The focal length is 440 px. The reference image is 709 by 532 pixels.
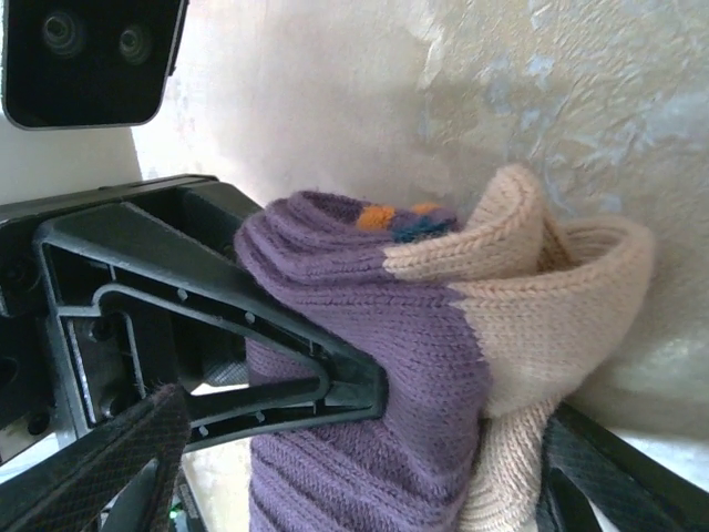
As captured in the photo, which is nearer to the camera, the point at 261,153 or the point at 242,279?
the point at 242,279

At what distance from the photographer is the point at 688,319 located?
0.071 m

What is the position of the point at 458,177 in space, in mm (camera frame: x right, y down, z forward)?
(27, -21, 109)

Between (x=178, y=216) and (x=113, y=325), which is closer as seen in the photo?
(x=113, y=325)

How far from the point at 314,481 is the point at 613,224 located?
81mm

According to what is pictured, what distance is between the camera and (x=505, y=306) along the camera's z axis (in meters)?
0.064

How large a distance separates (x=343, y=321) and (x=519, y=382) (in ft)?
0.104

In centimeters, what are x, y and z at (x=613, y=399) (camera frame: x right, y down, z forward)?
(4.9, 2.6, 8.2)

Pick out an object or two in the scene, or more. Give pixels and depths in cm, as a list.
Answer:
- roll [366, 334]: 7.9 cm
- beige cuff [554, 321]: 6.3 cm

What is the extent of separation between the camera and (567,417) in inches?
3.10

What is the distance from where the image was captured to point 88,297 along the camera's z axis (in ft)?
0.316

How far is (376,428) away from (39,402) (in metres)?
0.081

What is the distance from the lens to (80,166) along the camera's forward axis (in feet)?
0.374

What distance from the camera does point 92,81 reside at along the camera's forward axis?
3.95 inches

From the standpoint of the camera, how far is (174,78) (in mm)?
338

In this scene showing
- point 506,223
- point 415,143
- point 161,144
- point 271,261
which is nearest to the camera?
point 506,223

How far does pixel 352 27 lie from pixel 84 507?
0.464ft

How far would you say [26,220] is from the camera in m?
0.090
